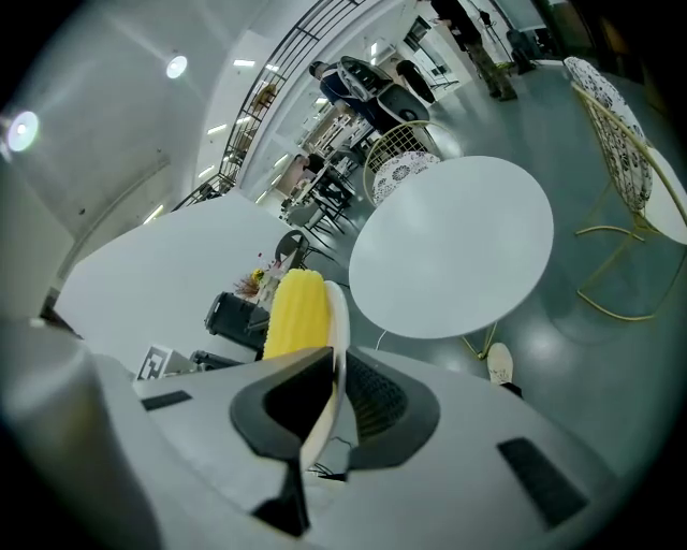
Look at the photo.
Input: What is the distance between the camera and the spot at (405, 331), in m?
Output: approximately 0.27 metres
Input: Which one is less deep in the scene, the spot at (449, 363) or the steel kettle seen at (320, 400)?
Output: not in the image
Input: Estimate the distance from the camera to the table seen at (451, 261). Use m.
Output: approximately 0.27 metres
